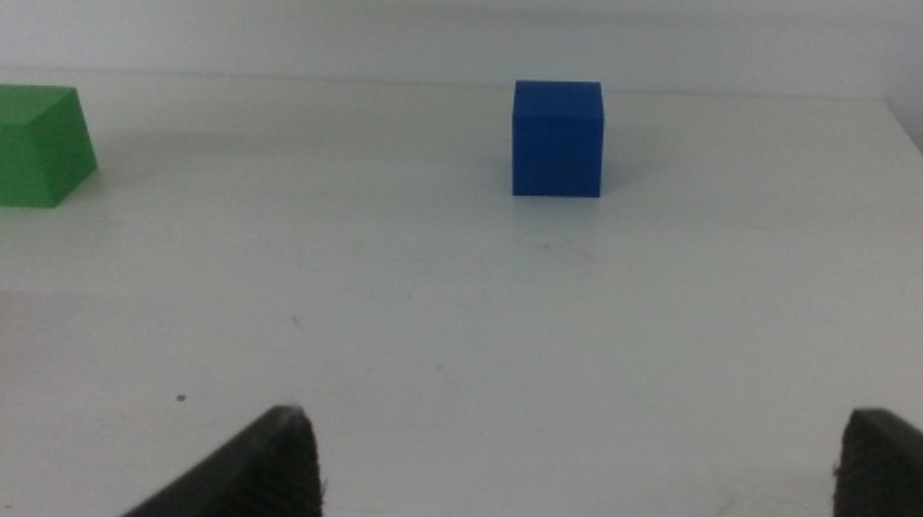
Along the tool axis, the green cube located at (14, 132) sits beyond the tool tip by 0.339 metres.
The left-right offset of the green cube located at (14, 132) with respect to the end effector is 0.280 metres left.
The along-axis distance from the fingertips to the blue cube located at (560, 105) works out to 0.373 metres.
